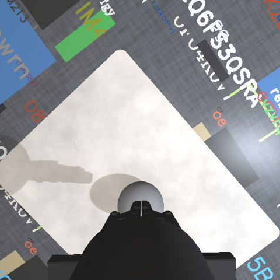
[INFO] shallower of pixel (258,177) and the ball at (140,194): the ball at (140,194)
[INFO] distance camera to pixel (98,22): 214 mm
[INFO] sensor-to-pixel (71,226) distance: 242 mm
[INFO] lens-to-pixel (274,212) distance: 232 mm
[INFO] real distance pixel (71,226) to pixel (76,71): 216 mm
[INFO] estimated depth of pixel (76,71): 220 mm
[INFO] pixel (32,114) camera distance: 228 mm
